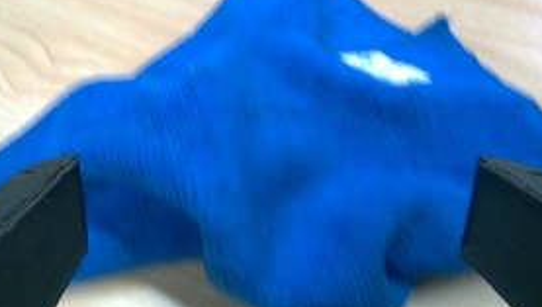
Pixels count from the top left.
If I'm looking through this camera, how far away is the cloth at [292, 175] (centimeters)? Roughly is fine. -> 16
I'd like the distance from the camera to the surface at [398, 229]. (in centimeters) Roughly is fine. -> 15
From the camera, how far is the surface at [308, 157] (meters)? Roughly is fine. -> 0.16
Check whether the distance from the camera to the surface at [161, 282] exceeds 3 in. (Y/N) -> Y
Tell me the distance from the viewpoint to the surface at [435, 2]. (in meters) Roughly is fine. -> 0.25
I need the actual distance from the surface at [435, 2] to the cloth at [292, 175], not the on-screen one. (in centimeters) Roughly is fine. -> 16
